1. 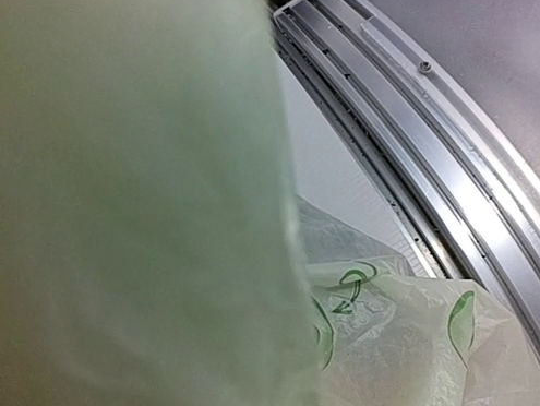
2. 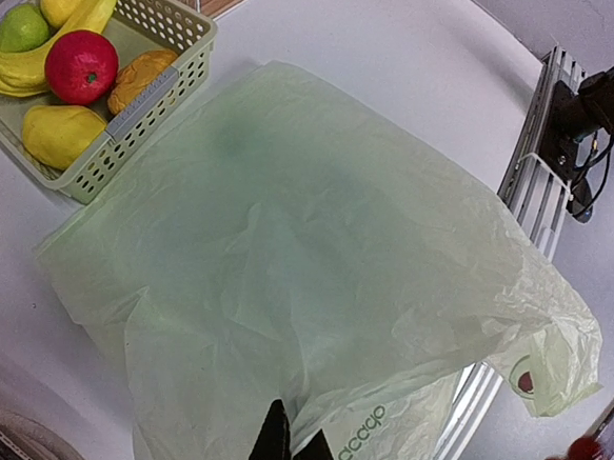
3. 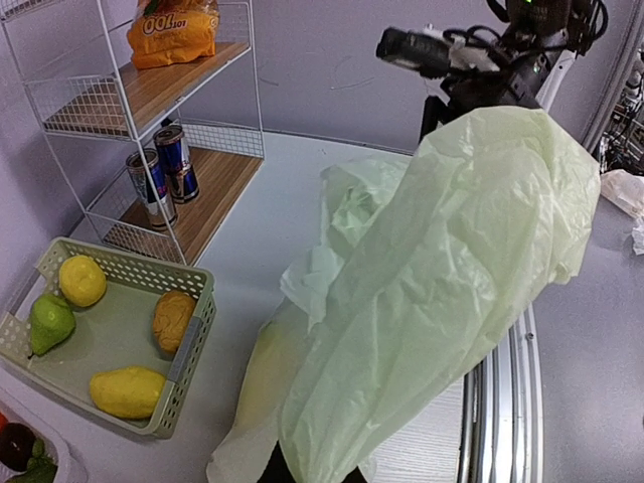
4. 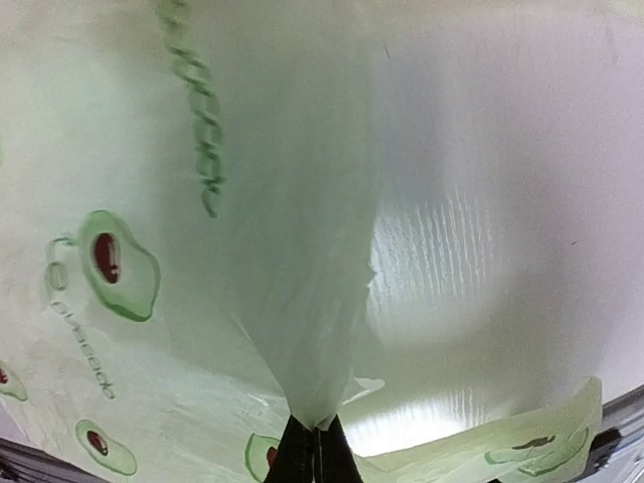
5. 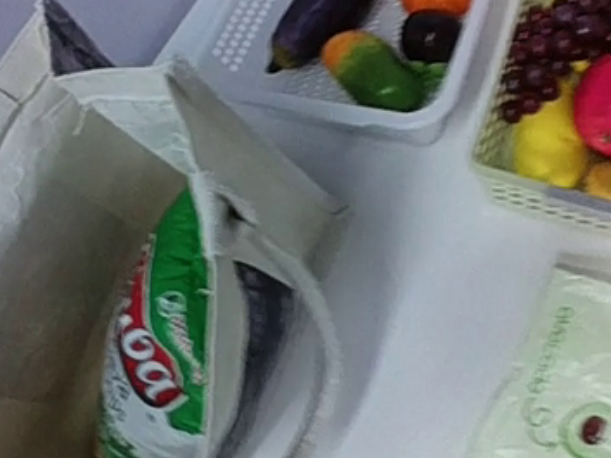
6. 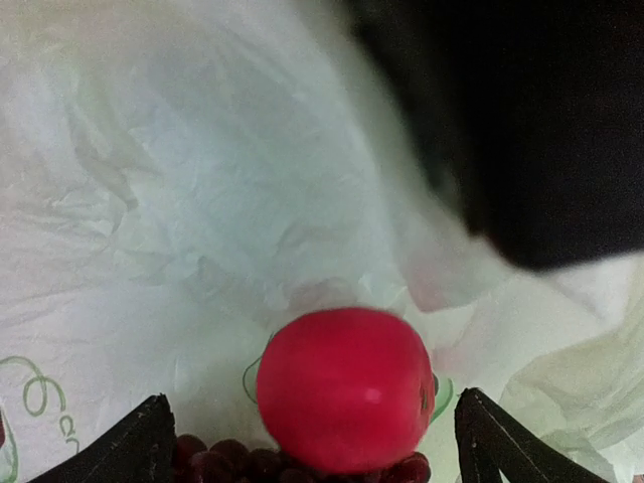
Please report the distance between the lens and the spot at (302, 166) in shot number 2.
Approximately 33.7 cm.
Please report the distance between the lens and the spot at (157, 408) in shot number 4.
The depth is 18.3 cm.
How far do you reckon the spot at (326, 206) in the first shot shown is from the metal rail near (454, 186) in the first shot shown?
Approximately 10.7 cm.
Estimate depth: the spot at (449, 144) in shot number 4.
Somewhere near 11.9 cm.
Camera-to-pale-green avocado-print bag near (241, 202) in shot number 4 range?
It's 13.2 cm away.
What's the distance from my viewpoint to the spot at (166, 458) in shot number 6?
8.6 cm or so.
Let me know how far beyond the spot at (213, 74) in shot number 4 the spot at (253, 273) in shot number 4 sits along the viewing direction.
About 3.1 cm.
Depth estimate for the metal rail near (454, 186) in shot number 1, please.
About 26.6 cm.
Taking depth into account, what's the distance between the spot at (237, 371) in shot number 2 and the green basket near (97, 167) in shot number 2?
Estimated: 20.9 cm.
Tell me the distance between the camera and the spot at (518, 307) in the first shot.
22.3 cm from the camera.
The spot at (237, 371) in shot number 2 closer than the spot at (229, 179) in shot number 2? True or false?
True.
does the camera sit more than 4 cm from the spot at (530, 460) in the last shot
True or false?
True.
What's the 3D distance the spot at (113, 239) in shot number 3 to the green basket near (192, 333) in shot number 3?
I get 30.2 cm.
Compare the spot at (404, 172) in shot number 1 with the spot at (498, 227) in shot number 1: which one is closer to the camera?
Closer: the spot at (498, 227) in shot number 1
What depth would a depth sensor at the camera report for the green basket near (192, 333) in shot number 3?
About 34.7 cm from the camera.
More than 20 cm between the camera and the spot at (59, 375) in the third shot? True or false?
True.
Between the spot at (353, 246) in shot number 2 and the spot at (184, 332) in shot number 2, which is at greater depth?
The spot at (353, 246) in shot number 2, I'd say.
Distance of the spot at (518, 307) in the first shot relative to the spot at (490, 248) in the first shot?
They're about 5.0 cm apart.
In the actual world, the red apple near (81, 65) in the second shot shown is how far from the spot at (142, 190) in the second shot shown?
The distance is about 13.4 cm.
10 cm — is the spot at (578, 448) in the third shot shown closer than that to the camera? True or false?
False.
